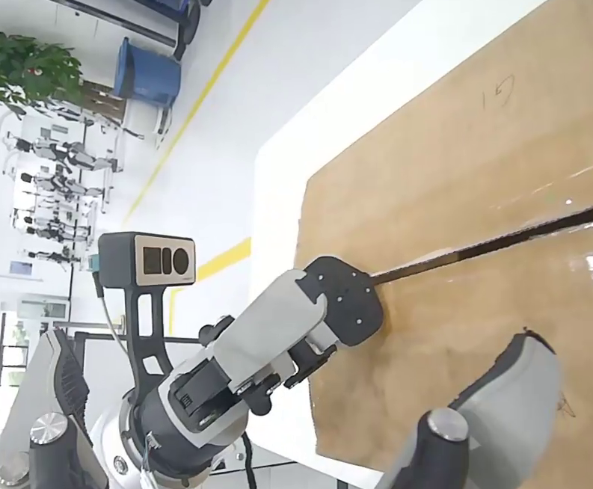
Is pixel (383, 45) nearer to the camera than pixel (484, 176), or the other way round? pixel (484, 176)
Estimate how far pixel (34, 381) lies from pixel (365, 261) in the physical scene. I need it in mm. 215 millimetres
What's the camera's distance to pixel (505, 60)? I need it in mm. 219 millimetres
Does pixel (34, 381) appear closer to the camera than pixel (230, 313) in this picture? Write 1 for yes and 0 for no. 1
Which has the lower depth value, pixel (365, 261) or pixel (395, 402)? pixel (395, 402)
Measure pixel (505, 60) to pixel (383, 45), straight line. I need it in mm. 372 millimetres
